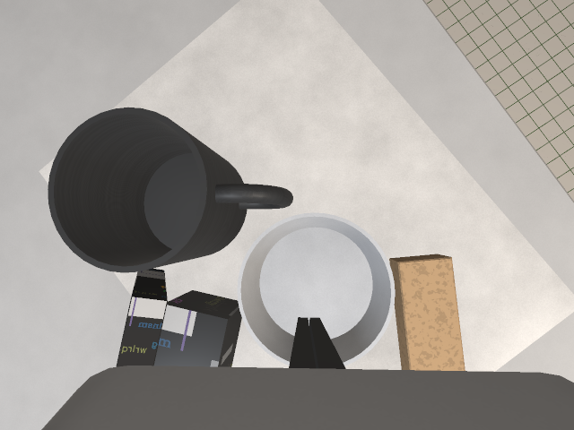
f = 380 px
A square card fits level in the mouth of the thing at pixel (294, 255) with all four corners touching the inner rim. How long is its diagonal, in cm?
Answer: 8.9 centimeters
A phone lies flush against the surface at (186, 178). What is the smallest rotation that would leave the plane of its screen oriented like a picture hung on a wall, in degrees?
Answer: 90°
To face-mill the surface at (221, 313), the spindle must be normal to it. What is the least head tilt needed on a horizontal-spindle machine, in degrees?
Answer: 1°
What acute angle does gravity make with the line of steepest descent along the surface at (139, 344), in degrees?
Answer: 65°
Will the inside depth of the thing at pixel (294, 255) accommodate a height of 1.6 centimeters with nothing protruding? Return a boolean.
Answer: true
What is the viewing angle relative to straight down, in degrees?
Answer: 6°
